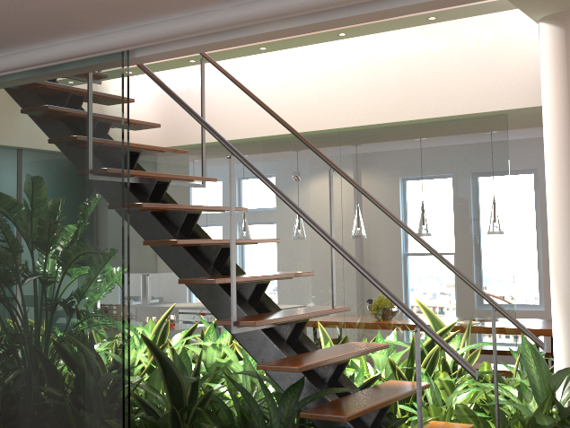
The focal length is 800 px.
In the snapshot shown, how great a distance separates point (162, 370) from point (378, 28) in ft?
7.27

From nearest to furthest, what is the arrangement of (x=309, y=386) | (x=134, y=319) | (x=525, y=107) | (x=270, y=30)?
(x=270, y=30), (x=309, y=386), (x=525, y=107), (x=134, y=319)

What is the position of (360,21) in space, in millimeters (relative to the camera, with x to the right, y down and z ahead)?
(269, -686, 2805)

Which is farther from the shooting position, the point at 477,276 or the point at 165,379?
the point at 477,276

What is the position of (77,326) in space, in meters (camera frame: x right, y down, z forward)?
(-0.85, 0.46, 3.36)

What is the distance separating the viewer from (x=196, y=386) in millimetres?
3959

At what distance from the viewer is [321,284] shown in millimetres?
5589

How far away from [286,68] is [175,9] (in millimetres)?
2770

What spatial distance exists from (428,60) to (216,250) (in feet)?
6.99

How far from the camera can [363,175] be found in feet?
17.8

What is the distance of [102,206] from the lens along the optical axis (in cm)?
329

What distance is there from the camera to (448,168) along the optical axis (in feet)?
16.6

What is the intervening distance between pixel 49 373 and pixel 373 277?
1.50 metres

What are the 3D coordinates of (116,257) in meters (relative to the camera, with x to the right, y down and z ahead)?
(-0.68, 0.17, 3.24)

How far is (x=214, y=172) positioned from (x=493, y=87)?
2323 mm

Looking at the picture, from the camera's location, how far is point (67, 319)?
11.1 feet

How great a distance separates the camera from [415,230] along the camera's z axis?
5.20m

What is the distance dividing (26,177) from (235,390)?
192 cm

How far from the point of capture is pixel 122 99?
3255 millimetres

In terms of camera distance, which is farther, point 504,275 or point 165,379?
point 504,275

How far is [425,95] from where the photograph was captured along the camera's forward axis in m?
5.02

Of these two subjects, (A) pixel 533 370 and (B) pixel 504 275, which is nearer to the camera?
(A) pixel 533 370

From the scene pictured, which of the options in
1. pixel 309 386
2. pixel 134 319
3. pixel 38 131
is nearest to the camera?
pixel 309 386
